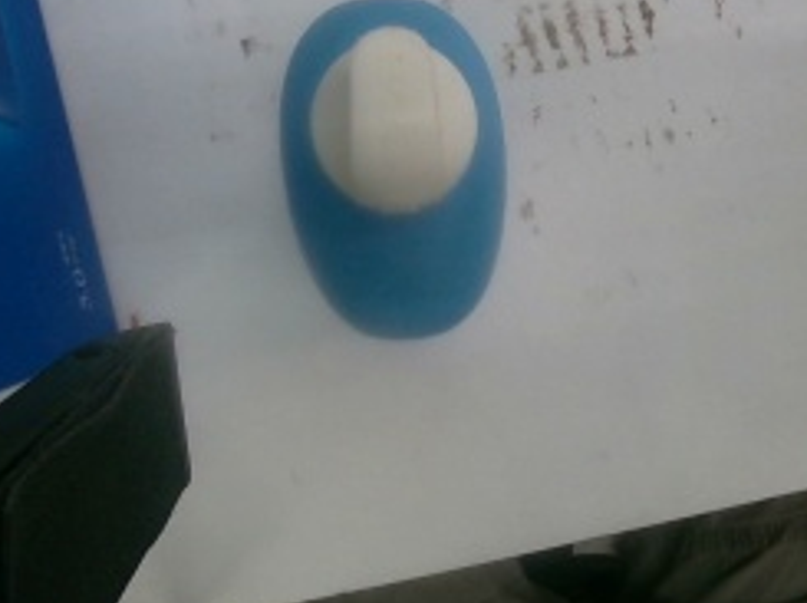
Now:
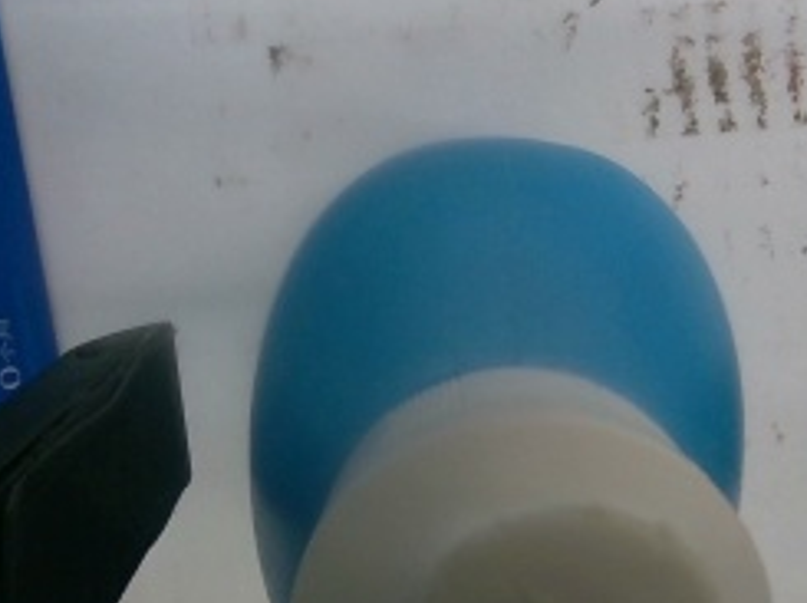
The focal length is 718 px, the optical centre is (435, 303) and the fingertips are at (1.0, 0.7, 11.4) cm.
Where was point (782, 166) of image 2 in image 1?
[604, 88]
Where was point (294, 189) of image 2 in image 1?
[267, 137]
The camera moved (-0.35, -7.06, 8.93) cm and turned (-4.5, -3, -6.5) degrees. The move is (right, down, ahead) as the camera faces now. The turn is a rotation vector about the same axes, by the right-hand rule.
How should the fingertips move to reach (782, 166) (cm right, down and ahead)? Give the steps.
In image 1: (604, 88)
Lens distortion: small
Without the rotation = (604, 88) rotated by (4.5, 3, 6.5) degrees = (677, 45)
Shift in y = 45 − 166 = -121 px
Pixels from centre = 45 − 303 = -258 px
Depth = (focal length × move down − pixels from centre × move ahead) ÷ shift = (718 × (-7.06) − (-258) × 8.93) ÷ (-121) = (-5069.08 − (-2303.94)) ÷ (-121) = -2765.14 ÷ (-121) = 22.9 cm
Right of the camera = (x − centre x) × depth ÷ focal length = (782 − 435) × 22.9 ÷ 718 = 11.1 cm
Down from the camera = (y − centre y) × depth ÷ focal length = (166 − 303) × 22.9 ÷ 718 = -4.4 cm
Offset = (right, down, depth) − fingertips = (11.1, -4.4, 22.9) − (1.0, 0.7, 11.4) = (10.1, -5.1, 11.5) cm
Between the fingers? no
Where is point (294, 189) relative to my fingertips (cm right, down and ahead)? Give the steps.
In image 1: (267, 137)
Lens distortion: small
Without the rotation = (267, 137) rotated by (4.5, 3, 6.5) degrees = (326, 62)
Shift in y = 62 − 189 = -127 px
Pixels from centre = 62 − 303 = -241 px
Depth = (focal length × move down − pixels from centre × move ahead) ÷ shift = (718 × (-7.06) − (-241) × 8.93) ÷ (-127) = (-5069.08 − (-2152.13)) ÷ (-127) = -2916.95 ÷ (-127) = 23.0 cm
Right of the camera = (x − centre x) × depth ÷ focal length = (294 − 435) × 23.0 ÷ 718 = -4.5 cm
Down from the camera = (y − centre y) × depth ÷ focal length = (189 − 303) × 23.0 ÷ 718 = -3.7 cm
Offset = (right, down, depth) − fingertips = (-4.5, -3.7, 23.0) − (1.0, 0.7, 11.4) = (-5.5, -4.4, 11.6) cm
Between the fingers? no
